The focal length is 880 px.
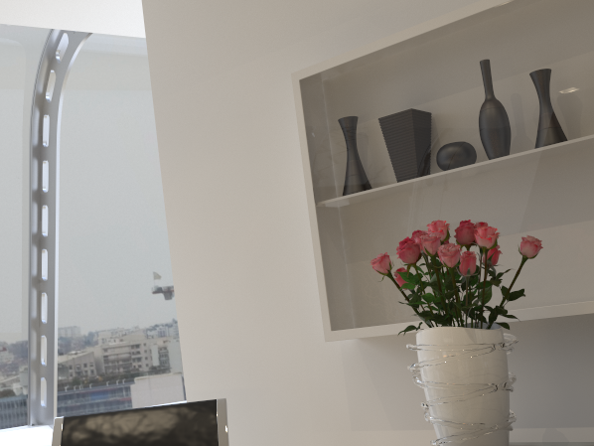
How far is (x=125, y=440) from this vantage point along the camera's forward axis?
300 centimetres

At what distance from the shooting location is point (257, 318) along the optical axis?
132 inches

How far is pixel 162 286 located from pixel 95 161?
108 cm

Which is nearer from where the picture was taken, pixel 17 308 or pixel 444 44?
pixel 444 44

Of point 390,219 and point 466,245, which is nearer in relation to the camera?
point 466,245

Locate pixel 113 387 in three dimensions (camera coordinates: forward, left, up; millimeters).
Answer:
(6337, 1342, -1209)

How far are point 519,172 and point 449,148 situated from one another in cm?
23

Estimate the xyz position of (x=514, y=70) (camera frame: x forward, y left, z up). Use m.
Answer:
(2.54, -0.60, 0.42)

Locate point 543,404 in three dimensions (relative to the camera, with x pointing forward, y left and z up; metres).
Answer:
(2.64, -0.72, -0.54)

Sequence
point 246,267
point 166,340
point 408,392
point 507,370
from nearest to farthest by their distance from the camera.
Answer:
1. point 507,370
2. point 408,392
3. point 246,267
4. point 166,340

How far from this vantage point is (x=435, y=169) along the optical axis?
106 inches

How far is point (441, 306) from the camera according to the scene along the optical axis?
2.28 meters

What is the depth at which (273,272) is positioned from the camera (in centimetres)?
331

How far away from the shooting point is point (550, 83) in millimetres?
2468

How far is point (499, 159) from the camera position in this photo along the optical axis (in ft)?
8.39

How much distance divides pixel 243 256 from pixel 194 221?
0.31 m

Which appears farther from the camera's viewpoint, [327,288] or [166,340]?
[166,340]

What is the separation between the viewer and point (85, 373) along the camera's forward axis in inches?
244

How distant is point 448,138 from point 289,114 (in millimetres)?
787

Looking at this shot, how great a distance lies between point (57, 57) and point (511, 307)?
153 inches

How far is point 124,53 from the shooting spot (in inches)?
230

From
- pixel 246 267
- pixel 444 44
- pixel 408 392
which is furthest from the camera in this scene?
pixel 246 267

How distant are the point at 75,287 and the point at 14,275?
461 millimetres
